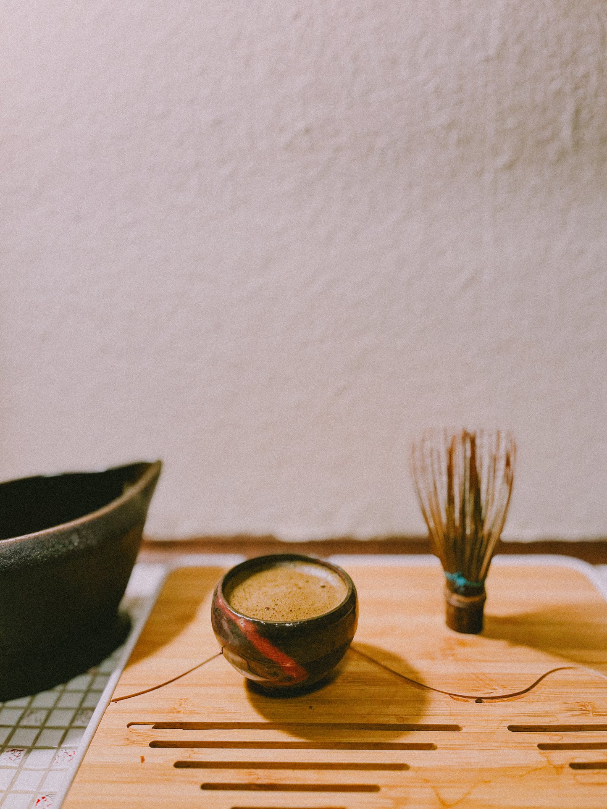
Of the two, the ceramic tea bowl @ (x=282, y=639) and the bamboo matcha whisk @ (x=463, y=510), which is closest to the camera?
The closer one is the ceramic tea bowl.
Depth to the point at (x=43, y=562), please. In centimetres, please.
Around 31.4cm.
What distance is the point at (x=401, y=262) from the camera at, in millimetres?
Approximately 480mm.
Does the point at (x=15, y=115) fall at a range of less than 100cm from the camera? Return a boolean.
true
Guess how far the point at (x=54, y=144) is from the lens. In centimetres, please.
Approximately 47.8cm.
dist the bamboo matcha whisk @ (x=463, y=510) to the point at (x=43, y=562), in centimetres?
Just about 22.5cm.
